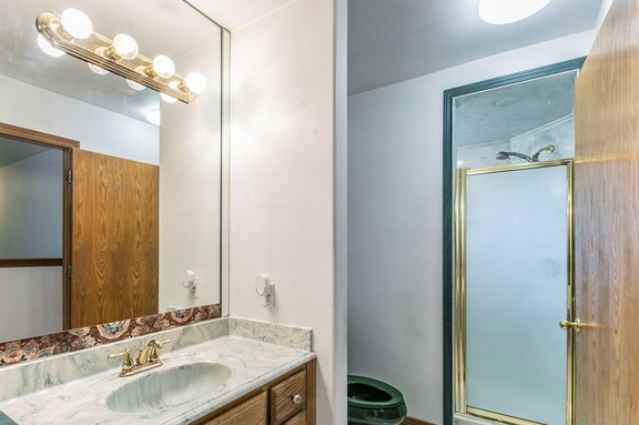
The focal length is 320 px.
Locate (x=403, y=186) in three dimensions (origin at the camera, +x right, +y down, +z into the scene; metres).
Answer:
(0.58, -0.17, 2.26)

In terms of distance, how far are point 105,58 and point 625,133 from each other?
1700mm

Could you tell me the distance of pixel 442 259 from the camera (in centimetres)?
208

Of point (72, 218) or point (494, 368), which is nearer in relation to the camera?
point (72, 218)

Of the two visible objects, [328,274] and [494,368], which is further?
[494,368]

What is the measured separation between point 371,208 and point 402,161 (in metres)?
0.39

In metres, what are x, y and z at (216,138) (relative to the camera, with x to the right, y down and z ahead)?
(-0.52, -0.37, 1.65)

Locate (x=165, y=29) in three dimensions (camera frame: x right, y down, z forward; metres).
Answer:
(-0.69, -0.82, 1.47)

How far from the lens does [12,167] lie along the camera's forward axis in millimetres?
1024

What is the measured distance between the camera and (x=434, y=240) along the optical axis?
212 cm

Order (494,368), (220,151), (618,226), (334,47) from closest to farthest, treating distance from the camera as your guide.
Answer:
(618,226)
(334,47)
(220,151)
(494,368)

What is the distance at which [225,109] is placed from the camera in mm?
1670

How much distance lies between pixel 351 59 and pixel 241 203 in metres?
1.13

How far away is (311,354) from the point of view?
1.30 meters

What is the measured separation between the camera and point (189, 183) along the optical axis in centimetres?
157

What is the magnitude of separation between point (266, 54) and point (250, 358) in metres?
1.34

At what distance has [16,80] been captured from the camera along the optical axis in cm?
103

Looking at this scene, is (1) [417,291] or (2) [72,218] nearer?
(2) [72,218]

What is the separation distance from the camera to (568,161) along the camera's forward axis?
192 centimetres

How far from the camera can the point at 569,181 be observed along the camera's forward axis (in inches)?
75.2

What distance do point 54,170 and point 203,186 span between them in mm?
591

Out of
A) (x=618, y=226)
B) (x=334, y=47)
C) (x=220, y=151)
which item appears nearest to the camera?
(x=618, y=226)

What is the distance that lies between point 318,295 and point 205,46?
4.30ft
